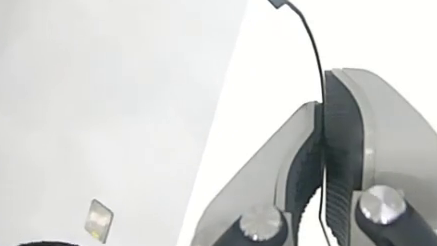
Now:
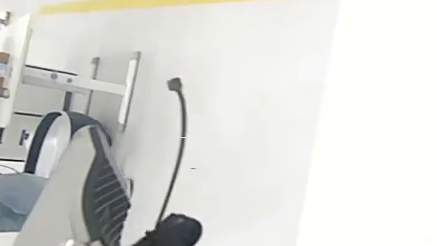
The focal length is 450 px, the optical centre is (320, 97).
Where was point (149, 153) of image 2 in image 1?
out of view
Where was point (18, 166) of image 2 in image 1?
out of view
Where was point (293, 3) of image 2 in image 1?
out of view
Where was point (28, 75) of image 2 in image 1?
out of view
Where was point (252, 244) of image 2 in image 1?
[121, 136]
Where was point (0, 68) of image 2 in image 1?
out of view
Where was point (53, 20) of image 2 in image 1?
out of view
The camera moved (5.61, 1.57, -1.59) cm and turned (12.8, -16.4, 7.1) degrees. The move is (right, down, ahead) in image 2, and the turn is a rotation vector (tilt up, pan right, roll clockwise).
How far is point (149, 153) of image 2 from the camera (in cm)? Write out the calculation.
In image 1: out of view, so can't triangulate
Depth by eye ≈ 239.0 cm
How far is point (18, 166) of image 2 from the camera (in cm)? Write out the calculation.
In image 1: out of view, so can't triangulate
Depth by eye ≈ 320.9 cm
